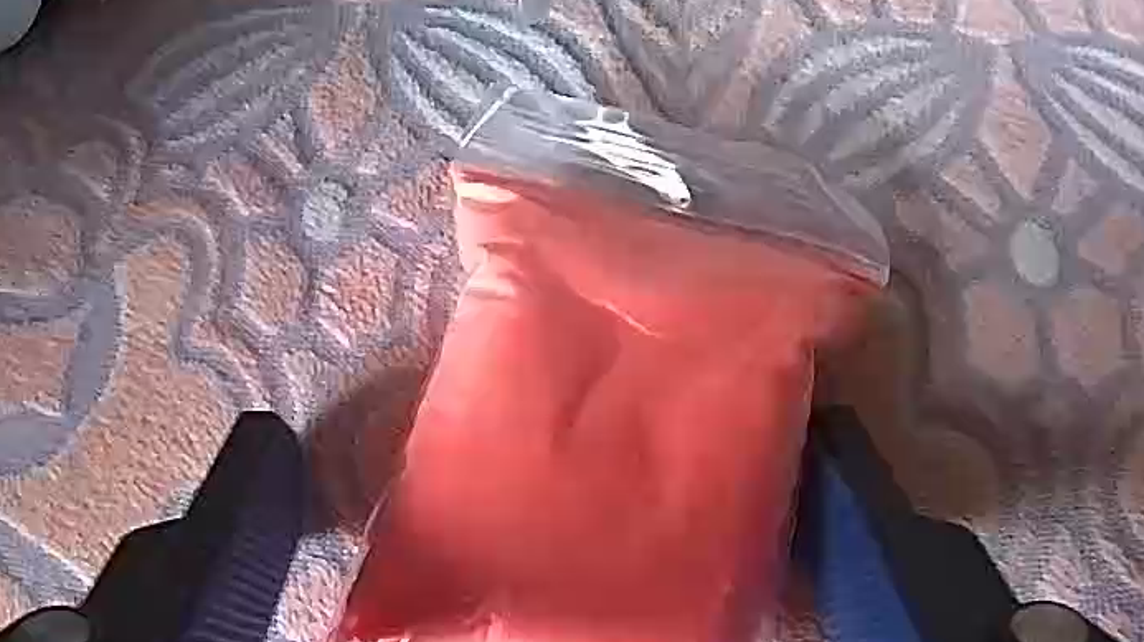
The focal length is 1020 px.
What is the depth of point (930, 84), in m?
0.142
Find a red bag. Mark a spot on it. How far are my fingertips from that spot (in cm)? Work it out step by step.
Where the fingertips would meet: at (543, 453), depth ≈ 12.9 cm
Red bag: at (605, 456), depth ≈ 10.2 cm
Ahead = object depth − fingertip depth = 10.2 − 12.9 = -2.7 cm
Right of the fingertips ≈ 0.6 cm
Down from the fingertips ≈ -0.7 cm
Straight-line distance = √(ahead² + right² + down²) = √((-2.7)² + 0.6² + (-0.7)²) = 2.9 cm
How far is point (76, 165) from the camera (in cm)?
14.8
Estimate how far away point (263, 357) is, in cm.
13.1
